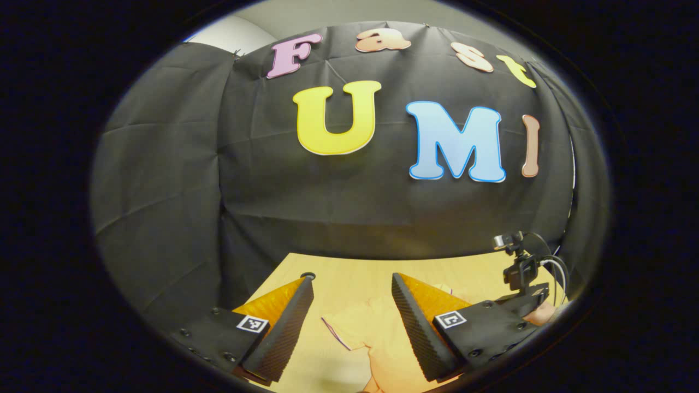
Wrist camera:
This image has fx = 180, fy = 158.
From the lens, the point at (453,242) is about 62.3 centimeters away.
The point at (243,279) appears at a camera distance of 84.4 centimeters.
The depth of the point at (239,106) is 74.3 centimeters.
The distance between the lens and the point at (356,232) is 68.9 centimeters.
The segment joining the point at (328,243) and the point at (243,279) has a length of 69.2 centimeters.
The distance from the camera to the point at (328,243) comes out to 72.2 centimeters.
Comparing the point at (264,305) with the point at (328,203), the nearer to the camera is the point at (264,305).
